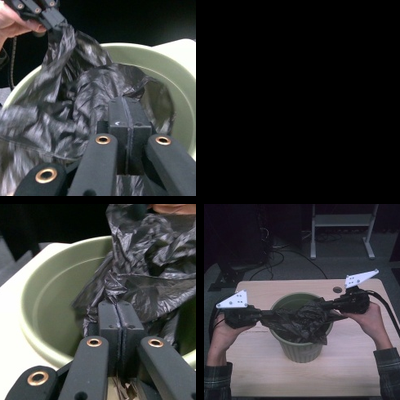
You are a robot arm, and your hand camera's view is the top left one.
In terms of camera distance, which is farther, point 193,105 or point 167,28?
point 167,28

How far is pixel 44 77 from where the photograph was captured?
198mm

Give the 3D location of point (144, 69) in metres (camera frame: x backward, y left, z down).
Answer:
(-0.256, -0.069, -0.042)

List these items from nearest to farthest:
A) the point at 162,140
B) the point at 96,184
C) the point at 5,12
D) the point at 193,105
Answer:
the point at 96,184
the point at 162,140
the point at 193,105
the point at 5,12

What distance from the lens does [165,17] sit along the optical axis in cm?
123.3

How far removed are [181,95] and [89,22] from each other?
3.531 feet

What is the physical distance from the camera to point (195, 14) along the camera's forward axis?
1.262 meters

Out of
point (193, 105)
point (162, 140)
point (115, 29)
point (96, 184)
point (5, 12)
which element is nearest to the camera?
point (96, 184)

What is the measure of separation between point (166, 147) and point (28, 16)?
23.6 cm

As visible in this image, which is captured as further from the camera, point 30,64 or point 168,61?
point 30,64

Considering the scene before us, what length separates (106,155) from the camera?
0.204 feet

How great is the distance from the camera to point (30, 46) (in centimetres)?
120.3

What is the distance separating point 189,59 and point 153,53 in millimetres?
359

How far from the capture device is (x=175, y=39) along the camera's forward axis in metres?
1.382

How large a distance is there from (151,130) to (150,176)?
1.9 centimetres

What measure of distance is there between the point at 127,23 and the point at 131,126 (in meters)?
1.263

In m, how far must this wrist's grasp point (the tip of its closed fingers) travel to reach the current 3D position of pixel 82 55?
0.118

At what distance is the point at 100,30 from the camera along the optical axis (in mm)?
1209

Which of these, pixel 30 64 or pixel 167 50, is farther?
pixel 30 64

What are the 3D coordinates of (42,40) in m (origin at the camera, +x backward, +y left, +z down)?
(-1.190, 0.364, -0.383)

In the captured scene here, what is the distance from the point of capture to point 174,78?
0.220 m

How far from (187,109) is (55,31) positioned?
0.180 m

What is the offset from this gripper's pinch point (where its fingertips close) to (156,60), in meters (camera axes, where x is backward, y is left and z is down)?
(-0.123, -0.066, -0.057)

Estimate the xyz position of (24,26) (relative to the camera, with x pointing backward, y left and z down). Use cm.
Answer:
(-27.4, 11.2, -10.9)

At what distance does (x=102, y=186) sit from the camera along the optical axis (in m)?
0.049

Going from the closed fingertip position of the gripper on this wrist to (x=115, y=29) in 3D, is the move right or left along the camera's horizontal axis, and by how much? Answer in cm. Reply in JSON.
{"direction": "right", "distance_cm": 11.0}

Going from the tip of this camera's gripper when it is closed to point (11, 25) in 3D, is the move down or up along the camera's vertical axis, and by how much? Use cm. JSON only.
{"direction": "up", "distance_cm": 11.8}
